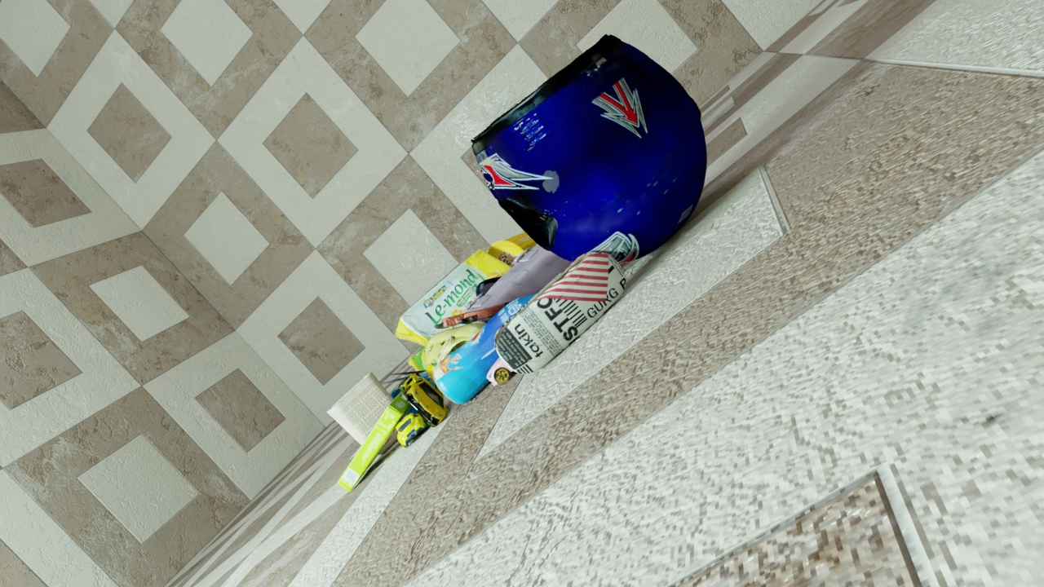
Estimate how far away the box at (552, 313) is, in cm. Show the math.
Edges: (504, 362), (617, 262)
Actual span ~ 16.6 cm
Span in the image = sqrt((617 - 504)**2 + (362 - 262)**2) = 151 px
Focal length ~ 750 px
Distance = focal length * actual span / span in the image = 750 * 16.6 / 151 = 82.5 cm
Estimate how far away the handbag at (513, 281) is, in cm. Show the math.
Edges: (448, 326), (544, 248)
Actual span ~ 19.8 cm
Span in the image = sqrt((544 - 448)**2 + (326 - 248)**2) = 124 px
Distance = focal length * actual span / span in the image = 750 * 19.8 / 124 = 119.8 cm
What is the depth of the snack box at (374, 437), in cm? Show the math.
Edges: (406, 399), (343, 488)
Actual span ~ 16.4 cm
Span in the image = sqrt((406 - 343)**2 + (488 - 399)**2) = 109 px
Distance = focal length * actual span / span in the image = 750 * 16.4 / 109 = 112.8 cm
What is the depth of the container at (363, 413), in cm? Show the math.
Edges: (342, 428), (383, 386)
Actual span ~ 9.7 cm
Span in the image = sqrt((383 - 342)**2 + (428 - 386)**2) = 59 px
Distance = focal length * actual span / span in the image = 750 * 9.7 / 59 = 123.3 cm
